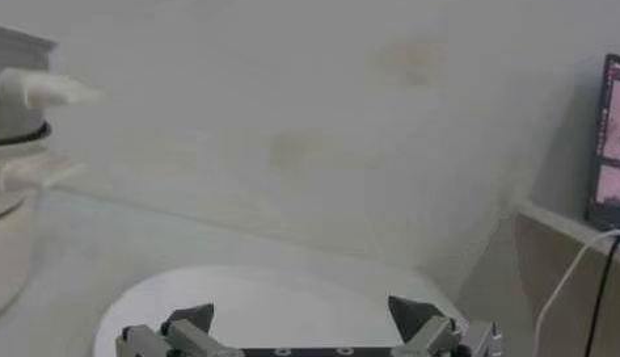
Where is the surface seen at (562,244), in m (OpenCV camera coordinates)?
(0.424, 0.112, 0.746)

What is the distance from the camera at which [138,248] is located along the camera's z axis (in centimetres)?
51.7

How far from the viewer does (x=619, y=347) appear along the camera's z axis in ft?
2.487

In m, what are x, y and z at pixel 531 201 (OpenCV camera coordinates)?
(0.361, 0.038, 0.728)

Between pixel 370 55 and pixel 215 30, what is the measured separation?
225 mm

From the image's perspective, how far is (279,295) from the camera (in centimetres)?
47.8

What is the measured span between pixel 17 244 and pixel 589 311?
0.857 metres

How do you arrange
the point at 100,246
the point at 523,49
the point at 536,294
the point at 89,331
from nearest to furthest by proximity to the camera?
the point at 89,331 → the point at 100,246 → the point at 523,49 → the point at 536,294

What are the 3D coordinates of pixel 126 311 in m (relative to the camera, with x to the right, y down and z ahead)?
(-0.154, 0.111, 0.349)

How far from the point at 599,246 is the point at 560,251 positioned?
22.7cm

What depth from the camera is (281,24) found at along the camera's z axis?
2.058ft

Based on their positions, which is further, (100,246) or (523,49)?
(523,49)

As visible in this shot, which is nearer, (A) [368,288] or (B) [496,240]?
(A) [368,288]

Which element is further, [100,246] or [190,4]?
[190,4]

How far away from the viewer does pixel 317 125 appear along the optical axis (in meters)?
0.661

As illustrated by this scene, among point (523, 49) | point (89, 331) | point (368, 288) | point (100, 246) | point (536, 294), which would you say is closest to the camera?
point (89, 331)

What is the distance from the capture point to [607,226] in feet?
2.033

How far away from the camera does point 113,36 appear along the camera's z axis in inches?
24.03

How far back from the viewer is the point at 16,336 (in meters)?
0.314

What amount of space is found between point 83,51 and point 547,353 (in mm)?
909

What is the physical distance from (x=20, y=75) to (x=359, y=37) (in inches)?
18.57

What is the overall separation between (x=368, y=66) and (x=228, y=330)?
0.430m

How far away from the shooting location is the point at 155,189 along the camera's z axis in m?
0.652
